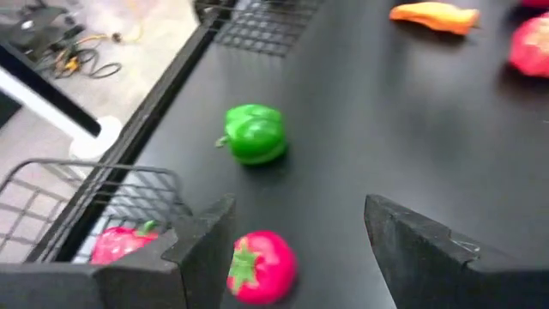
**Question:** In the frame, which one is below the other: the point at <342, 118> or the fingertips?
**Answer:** the fingertips

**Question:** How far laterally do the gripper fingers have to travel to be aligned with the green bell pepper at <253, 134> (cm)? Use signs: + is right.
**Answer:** -4.0

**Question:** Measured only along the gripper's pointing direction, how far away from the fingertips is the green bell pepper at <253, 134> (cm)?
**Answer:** 23.3

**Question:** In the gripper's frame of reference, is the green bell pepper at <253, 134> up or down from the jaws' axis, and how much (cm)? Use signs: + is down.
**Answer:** 3.5

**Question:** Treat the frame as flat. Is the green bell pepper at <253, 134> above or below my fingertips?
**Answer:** above

